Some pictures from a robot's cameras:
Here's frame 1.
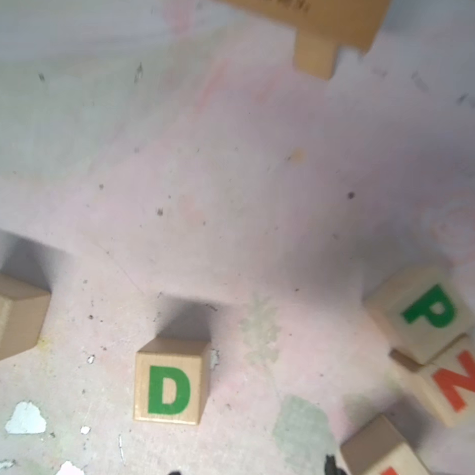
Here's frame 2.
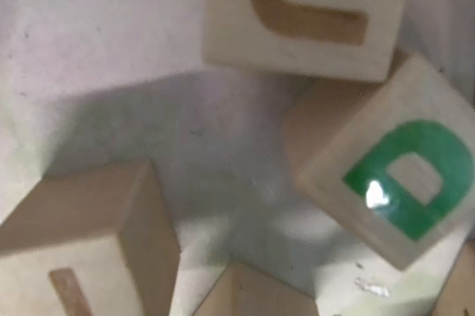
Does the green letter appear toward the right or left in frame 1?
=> left
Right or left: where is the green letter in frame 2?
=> right
